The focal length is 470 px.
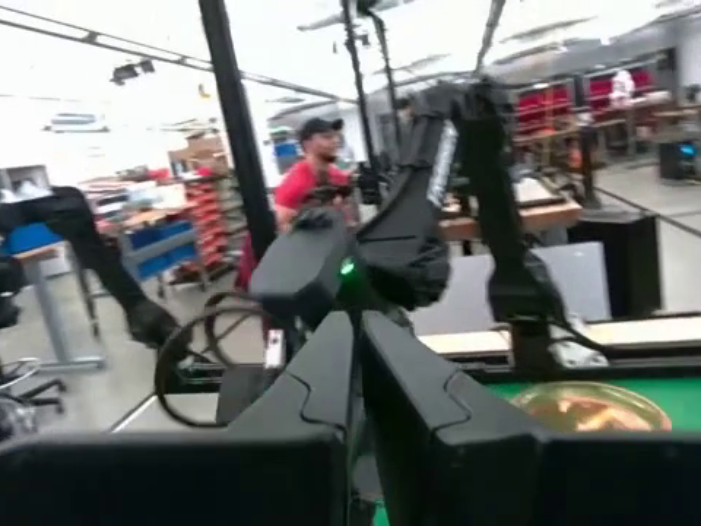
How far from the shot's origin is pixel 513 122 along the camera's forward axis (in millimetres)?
514

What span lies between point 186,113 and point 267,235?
17.426 feet

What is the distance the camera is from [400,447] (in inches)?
3.09

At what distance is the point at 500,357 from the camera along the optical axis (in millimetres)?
750

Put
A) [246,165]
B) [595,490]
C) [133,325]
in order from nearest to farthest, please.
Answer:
1. [595,490]
2. [246,165]
3. [133,325]

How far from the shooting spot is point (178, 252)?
183.03 inches

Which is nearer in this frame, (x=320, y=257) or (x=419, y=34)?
(x=320, y=257)

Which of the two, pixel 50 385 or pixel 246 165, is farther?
pixel 50 385

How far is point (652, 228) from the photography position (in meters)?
2.674

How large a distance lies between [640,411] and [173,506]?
64.1 centimetres

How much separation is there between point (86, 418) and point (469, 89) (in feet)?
9.889

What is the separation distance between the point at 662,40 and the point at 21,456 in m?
6.329

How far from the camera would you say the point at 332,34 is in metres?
5.270

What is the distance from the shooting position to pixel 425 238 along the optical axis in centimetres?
36.3

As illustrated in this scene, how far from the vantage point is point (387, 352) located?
0.277ft

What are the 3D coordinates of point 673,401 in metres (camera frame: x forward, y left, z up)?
(0.583, -0.375, -0.161)

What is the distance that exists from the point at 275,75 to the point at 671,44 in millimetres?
4044

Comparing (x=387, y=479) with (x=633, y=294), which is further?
(x=633, y=294)

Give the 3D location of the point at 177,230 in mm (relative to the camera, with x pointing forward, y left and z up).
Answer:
(4706, 1781, 338)

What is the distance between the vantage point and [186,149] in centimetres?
541.6

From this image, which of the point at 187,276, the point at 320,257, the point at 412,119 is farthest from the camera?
the point at 187,276

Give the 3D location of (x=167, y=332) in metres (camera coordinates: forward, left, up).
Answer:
(0.828, 0.332, -0.125)

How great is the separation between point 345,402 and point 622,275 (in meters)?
2.885
